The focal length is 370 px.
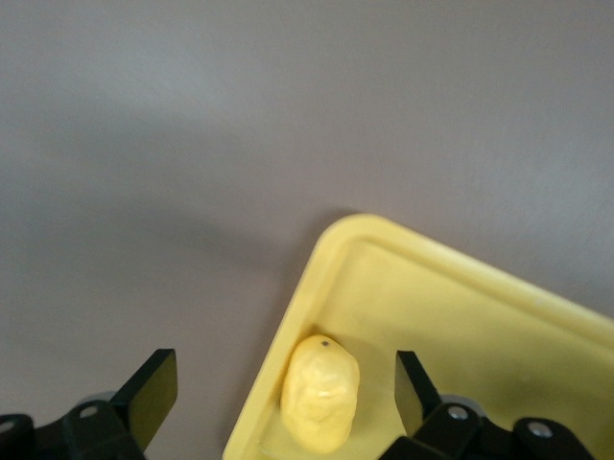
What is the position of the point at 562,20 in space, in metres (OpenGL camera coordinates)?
(0.163, 0.138, -0.238)

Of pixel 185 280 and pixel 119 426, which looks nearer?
pixel 119 426

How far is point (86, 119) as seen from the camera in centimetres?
29.6

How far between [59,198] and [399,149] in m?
0.282

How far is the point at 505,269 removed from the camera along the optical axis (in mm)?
270

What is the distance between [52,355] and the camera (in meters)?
0.341

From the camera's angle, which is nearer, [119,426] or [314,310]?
[119,426]

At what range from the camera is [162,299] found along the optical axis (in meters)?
0.315

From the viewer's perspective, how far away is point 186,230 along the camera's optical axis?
300mm

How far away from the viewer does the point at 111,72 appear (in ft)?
0.937

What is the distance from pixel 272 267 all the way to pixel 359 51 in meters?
0.171

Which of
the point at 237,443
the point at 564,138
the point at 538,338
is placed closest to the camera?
the point at 564,138

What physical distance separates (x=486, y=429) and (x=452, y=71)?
0.228 m

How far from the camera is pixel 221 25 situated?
268mm

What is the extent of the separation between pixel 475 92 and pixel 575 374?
0.722ft

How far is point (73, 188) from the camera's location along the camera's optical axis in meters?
0.308

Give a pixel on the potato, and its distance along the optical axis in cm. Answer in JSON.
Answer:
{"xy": [320, 393], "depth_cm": 26.9}

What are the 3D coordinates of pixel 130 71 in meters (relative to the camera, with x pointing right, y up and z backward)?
(-0.138, 0.125, -0.283)
